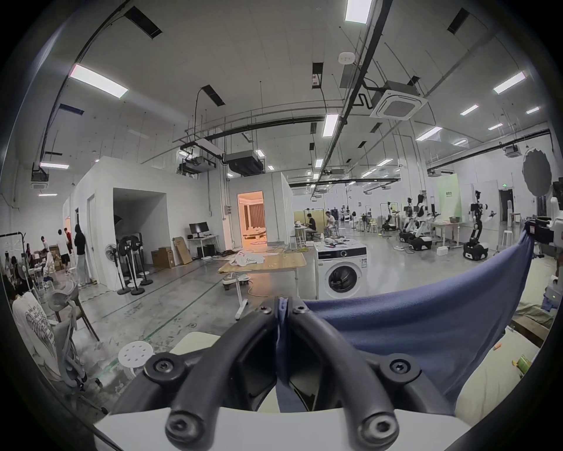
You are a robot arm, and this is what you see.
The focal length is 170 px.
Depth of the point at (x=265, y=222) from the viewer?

about 681 centimetres

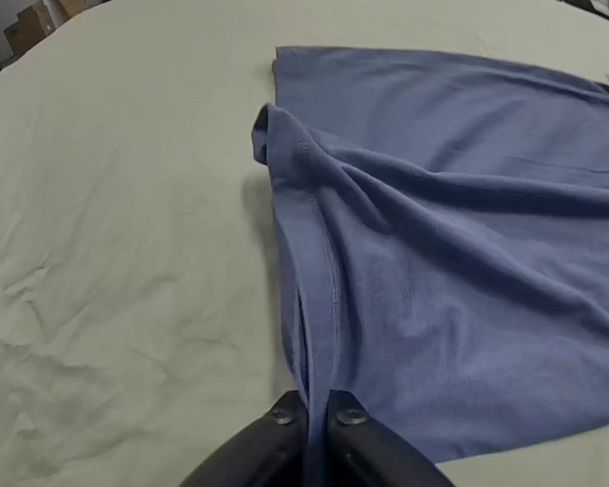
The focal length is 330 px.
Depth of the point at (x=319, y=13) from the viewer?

about 40 centimetres

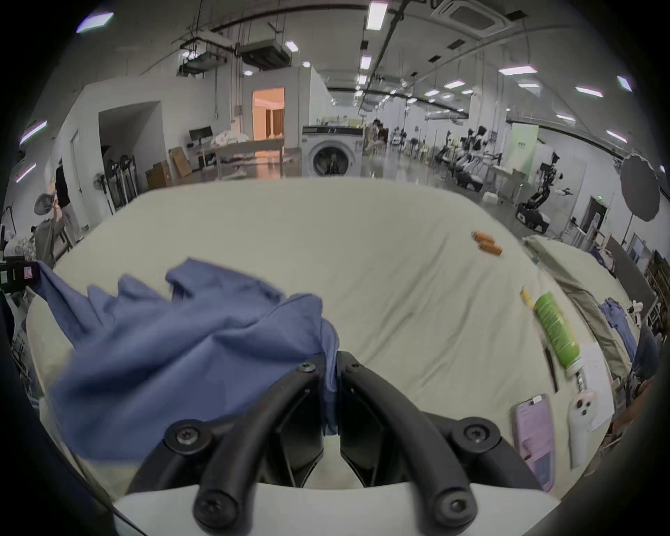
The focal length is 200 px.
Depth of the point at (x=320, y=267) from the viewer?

about 35 centimetres

